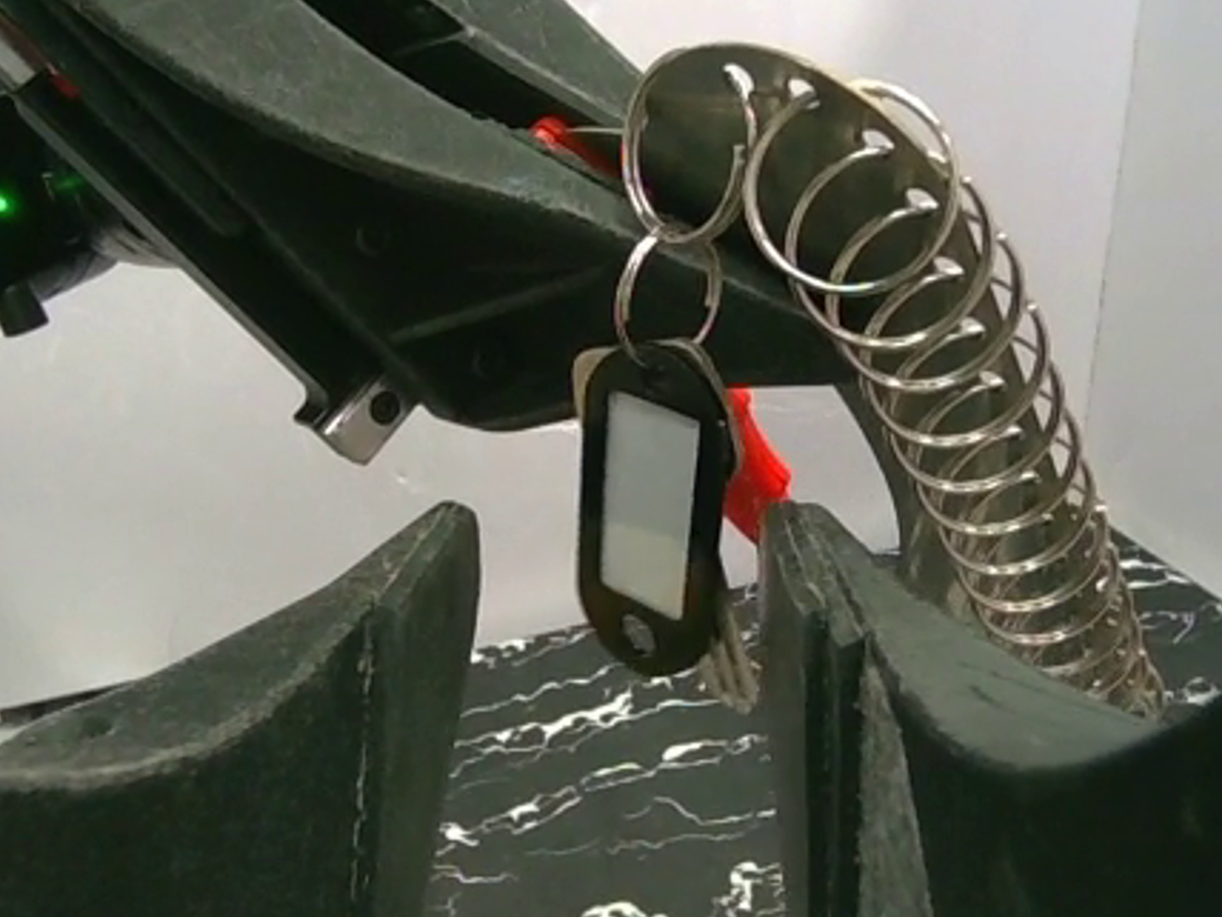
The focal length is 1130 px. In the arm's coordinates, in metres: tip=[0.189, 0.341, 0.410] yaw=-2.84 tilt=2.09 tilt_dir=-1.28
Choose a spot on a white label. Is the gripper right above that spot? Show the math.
White label: pixel (652, 498)
Going straight down, the gripper lands at: (617, 520)
Error right in the picture ≈ 0.004 m
Error up in the picture ≈ 0.000 m
Picture right, in the arm's axes = (cos(yaw), sin(yaw)) = (cos(-2.84), sin(-2.84)) = (-0.955, -0.297)
Picture up, in the arm's axes = (-sin(yaw), cos(yaw)) = (0.297, -0.955)
Move = error right · picture right + error up · picture up = 0.004 · (-0.955, -0.297) + 0.000 · (0.297, -0.955) = (-0.004, -0.001) m
Target = tip + move = (0.189, 0.341) + (-0.004, -0.001) = (0.185, 0.340) m
Length of the move = √((-0.004)² + (-0.001)²) = 0.004 m
Lined up (within 0.02 m)? 0.004 < 0.02, so yes
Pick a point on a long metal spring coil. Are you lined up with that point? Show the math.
Long metal spring coil: pixel (963, 412)
Going straight down, the gripper lands at: (617, 520)
Error right in the picture ≈ 0.042 m
Error up in the picture ≈ -0.010 m (measured parallel to the ground, though from here the point appears above the landing spot)
Picture right, in the arm's axes = (cos(yaw), sin(yaw)) = (cos(-2.84), sin(-2.84)) = (-0.955, -0.297)
Picture up, in the arm's axes = (-sin(yaw), cos(yaw)) = (0.297, -0.955)
Move = error right · picture right + error up · picture up = 0.042 · (-0.955, -0.297) + (-0.010) · (0.297, -0.955) = (-0.043, -0.003) m
Target = tip + move = (0.189, 0.341) + (-0.043, -0.003) = (0.146, 0.338) m
Length of the move = √((-0.043)² + (-0.003)²) = 0.043 m
Lined up (within 0.02 m)? 0.043 ≥ 0.02, so no
